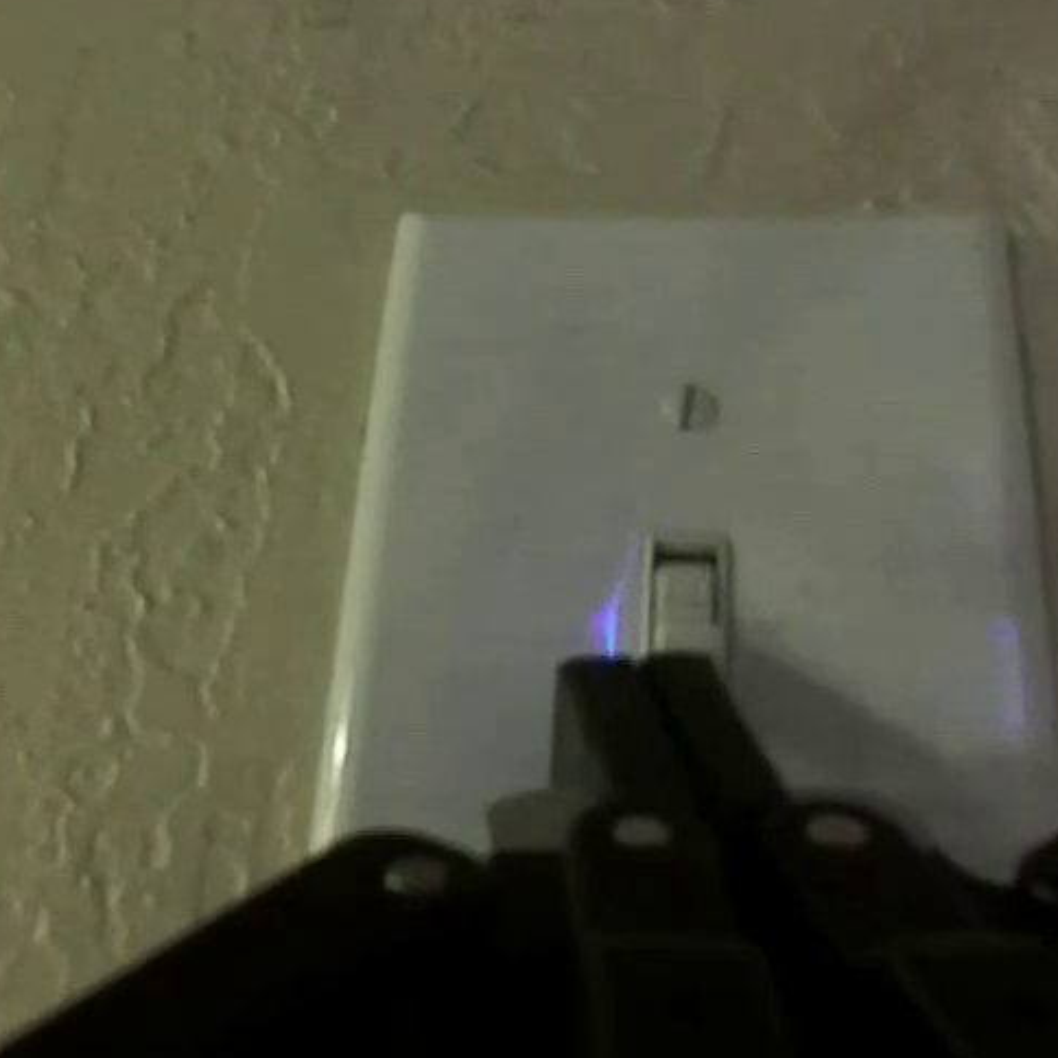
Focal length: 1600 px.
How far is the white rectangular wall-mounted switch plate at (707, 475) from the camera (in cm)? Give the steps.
Actual span ≈ 8.2 cm
Edge pixels: (356, 516), (1042, 545)
Span in the image = √((1042 - 356)² + (545 - 516)²) = 687 px
Depth = focal length · actual span / span in the image = 1600 · 8.2 / 687 = 19.1 cm
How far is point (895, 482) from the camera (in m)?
0.195
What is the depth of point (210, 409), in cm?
21.5
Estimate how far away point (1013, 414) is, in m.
0.198
